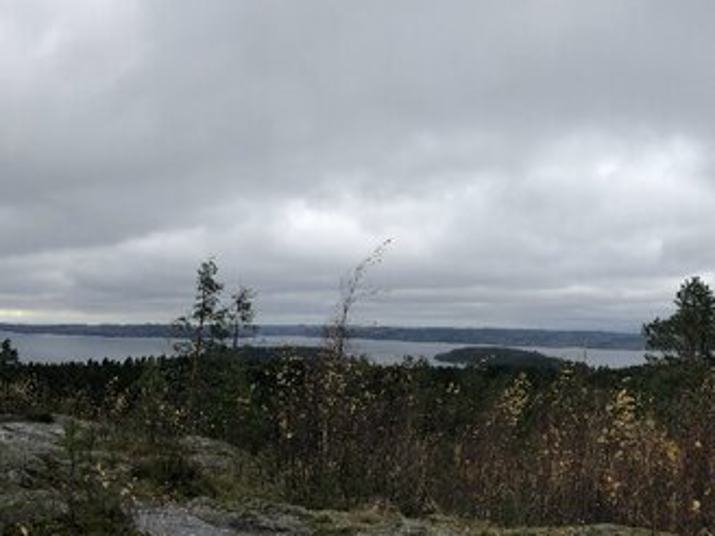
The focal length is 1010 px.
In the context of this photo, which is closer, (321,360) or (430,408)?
(321,360)

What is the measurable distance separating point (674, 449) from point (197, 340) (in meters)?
10.9

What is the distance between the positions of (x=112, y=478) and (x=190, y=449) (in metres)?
5.91

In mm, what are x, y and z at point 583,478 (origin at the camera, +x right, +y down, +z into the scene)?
(3069, 3018, 15143)

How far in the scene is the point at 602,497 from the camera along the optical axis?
14611mm

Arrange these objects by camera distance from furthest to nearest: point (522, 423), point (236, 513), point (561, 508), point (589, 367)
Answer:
point (589, 367)
point (522, 423)
point (561, 508)
point (236, 513)

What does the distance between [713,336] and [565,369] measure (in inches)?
858

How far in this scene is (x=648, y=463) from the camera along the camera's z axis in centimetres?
1503

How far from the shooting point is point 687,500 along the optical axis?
39.7ft

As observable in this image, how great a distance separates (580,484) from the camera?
15.0 metres

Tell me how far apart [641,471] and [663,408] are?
9.26 meters

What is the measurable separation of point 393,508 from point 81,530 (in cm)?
497

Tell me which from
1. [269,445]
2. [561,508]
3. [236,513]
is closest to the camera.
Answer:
[236,513]

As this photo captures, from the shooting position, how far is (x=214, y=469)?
16.4 metres

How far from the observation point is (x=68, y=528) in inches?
385

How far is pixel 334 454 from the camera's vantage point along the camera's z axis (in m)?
16.7

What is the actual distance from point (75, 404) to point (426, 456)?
1036 centimetres

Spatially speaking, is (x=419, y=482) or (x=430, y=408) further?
(x=430, y=408)

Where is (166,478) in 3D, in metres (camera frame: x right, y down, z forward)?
(-2.87, 3.09, 14.50)

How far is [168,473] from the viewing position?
14.6m

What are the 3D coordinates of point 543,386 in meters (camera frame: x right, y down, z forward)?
(4.99, 3.39, 29.91)

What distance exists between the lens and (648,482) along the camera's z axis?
14250 mm

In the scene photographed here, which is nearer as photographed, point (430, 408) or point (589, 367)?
point (430, 408)
